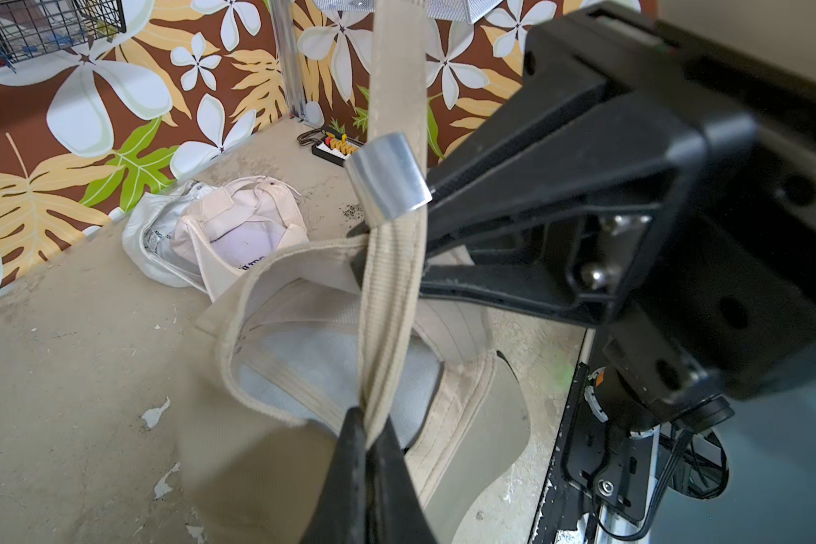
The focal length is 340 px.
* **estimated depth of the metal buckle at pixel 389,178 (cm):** 8.8
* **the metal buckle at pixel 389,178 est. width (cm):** 1.8
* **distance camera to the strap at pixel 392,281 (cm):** 8.7
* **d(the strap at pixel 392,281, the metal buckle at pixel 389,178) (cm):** 2.5
